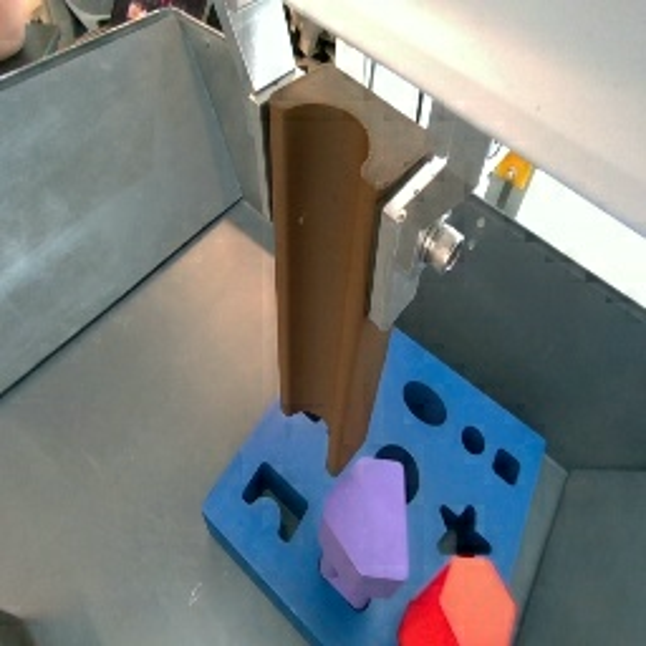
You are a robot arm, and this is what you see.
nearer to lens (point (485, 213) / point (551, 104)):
point (551, 104)
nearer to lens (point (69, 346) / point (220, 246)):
point (69, 346)
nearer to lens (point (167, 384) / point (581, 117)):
point (581, 117)
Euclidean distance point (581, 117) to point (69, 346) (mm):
507
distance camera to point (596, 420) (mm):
380
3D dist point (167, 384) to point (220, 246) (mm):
171
